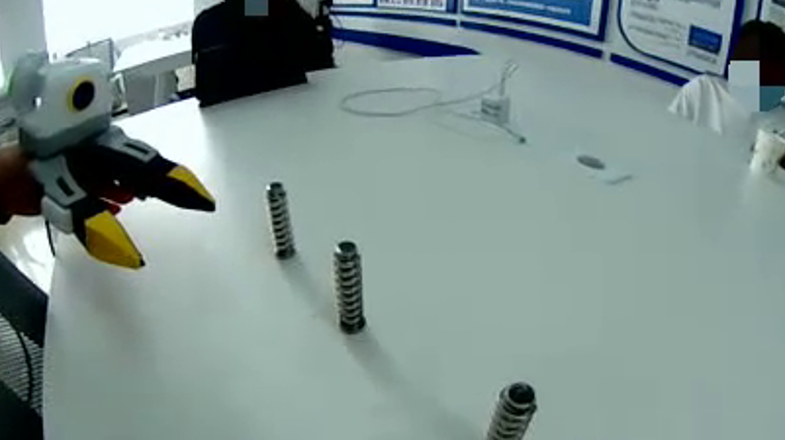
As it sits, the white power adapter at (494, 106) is 42 millimetres tall.
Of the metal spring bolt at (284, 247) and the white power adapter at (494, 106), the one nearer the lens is the metal spring bolt.
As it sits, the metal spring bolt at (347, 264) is 57 millimetres tall.
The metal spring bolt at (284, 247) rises 55 millimetres from the tabletop.
